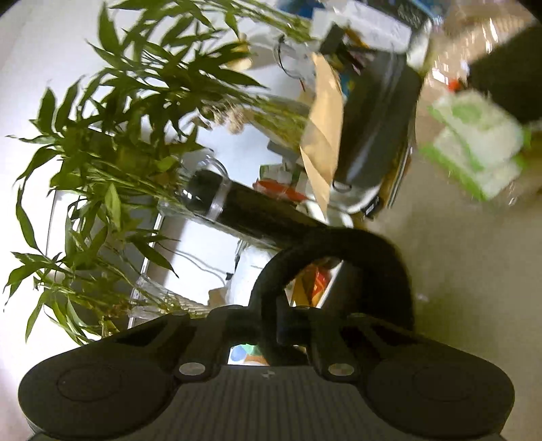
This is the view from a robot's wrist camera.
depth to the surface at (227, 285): 60.0 centimeters
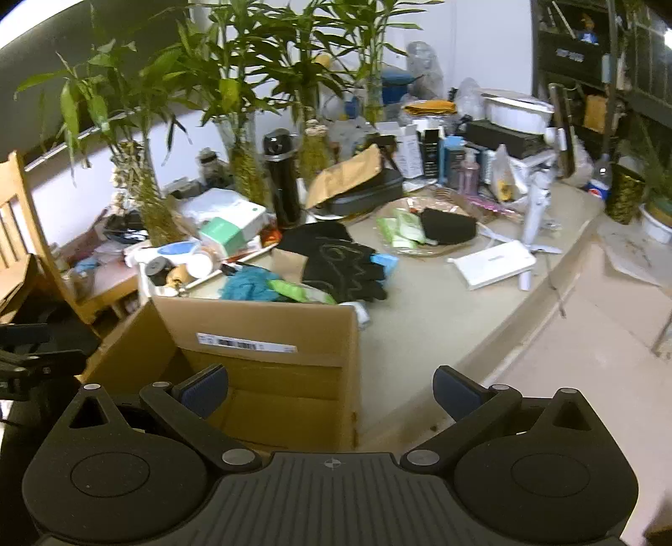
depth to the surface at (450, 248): 62.1 centimeters
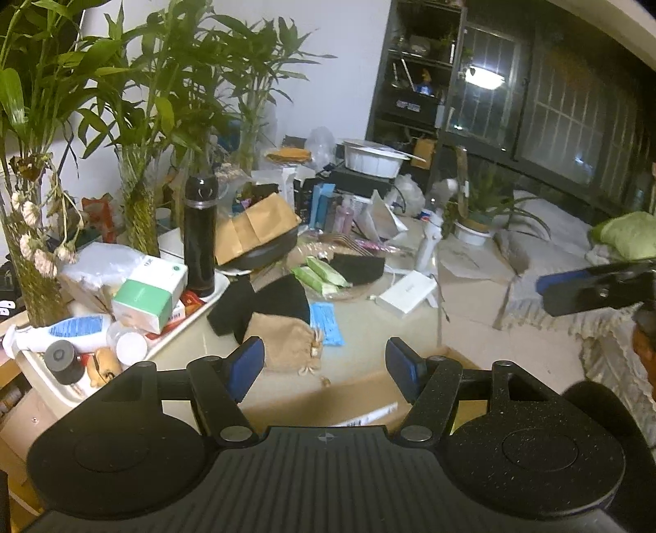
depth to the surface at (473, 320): 145.1 centimeters
